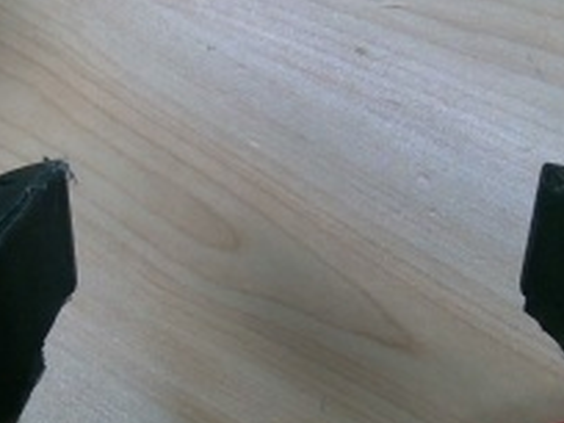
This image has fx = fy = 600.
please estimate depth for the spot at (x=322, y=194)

About 15.4 centimetres.

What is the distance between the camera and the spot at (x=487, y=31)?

About 16.3 centimetres.

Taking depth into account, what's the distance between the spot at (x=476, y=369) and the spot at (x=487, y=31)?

About 8.8 centimetres.

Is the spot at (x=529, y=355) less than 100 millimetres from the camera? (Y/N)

N.

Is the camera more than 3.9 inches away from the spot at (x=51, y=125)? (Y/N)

Y.

